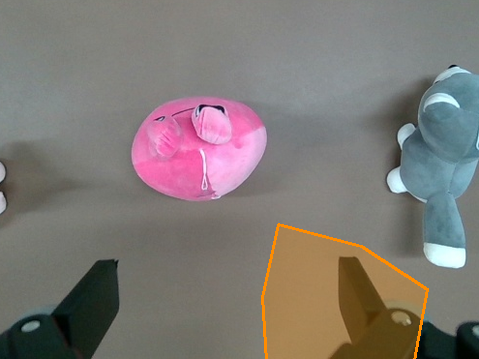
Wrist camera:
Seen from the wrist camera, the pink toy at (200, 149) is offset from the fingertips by 5 cm left.
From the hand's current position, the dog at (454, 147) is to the right.
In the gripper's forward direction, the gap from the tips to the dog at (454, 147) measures 32 cm.
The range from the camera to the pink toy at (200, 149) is 46 cm.
